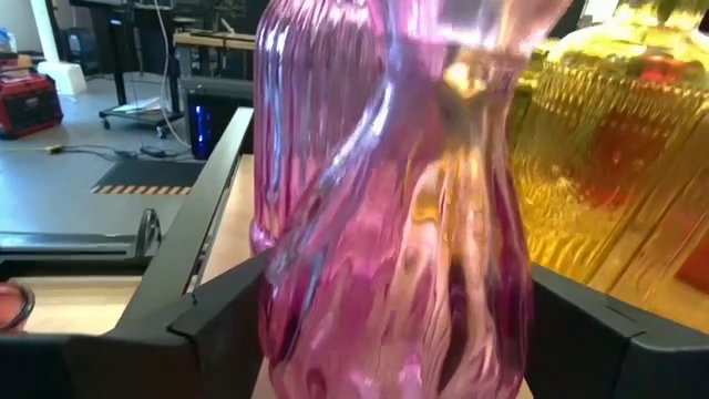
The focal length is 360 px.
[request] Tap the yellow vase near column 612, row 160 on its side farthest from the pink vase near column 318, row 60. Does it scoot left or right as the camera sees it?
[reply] left
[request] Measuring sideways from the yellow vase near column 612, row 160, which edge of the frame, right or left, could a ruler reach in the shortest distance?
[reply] right
